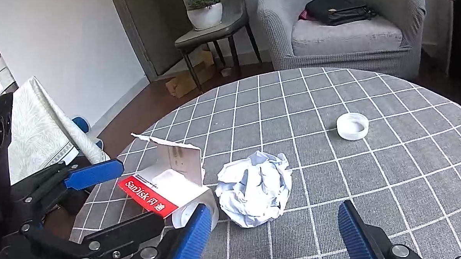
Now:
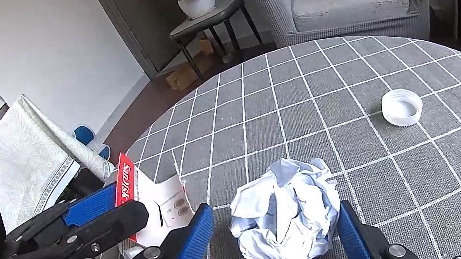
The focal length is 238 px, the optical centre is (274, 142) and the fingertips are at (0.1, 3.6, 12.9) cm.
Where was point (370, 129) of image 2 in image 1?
[325, 140]
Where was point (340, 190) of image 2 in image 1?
[295, 179]
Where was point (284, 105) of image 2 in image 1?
[265, 117]
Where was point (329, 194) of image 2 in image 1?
[285, 177]
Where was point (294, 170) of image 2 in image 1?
[264, 159]
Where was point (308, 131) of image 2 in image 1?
[280, 138]
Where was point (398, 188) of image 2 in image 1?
[337, 182]
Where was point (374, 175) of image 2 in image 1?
[321, 172]
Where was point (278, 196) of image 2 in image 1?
[249, 171]
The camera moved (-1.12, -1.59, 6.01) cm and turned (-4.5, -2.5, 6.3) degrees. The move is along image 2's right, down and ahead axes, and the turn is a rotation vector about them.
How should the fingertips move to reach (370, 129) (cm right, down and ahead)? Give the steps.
Match in image 1: (325, 140)
Lens distortion: too large to triangulate
Depth by eye: about 15.9 cm
Right of the camera: about 6.8 cm
Down from the camera: about -0.9 cm
From the fingertips = (right, down, depth) - fingertips = (6.8, -0.9, 15.9) - (0.1, 3.6, 12.9) = (6.7, -4.5, 3.0) cm
Between the fingers? no
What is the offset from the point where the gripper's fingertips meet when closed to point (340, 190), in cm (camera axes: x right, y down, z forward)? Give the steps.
Match in image 1: (295, 179)
Lens distortion: small
With the camera's turn undone = (295, 179) rotated by (4.5, 2.5, -6.3) degrees = (308, 157)
Parallax in y = 157 - 190 = -33 px
Pixels from centre = 157 - 142 = 15 px
Depth = (focal length * move down - pixels from centre * move ahead) / parallax = (238 * (-1.59) - 15 * 6.01) / (-33) = (-378.42 - 90.15) / (-33) = -468.57 / (-33) = 14.2 cm
Right of the camera: about 4.1 cm
Down from the camera: about 3.0 cm
From the fingertips = (right, down, depth) - fingertips = (4.1, 3.0, 14.2) - (0.1, 3.6, 12.9) = (4.0, -0.6, 1.3) cm
Between the fingers? maybe
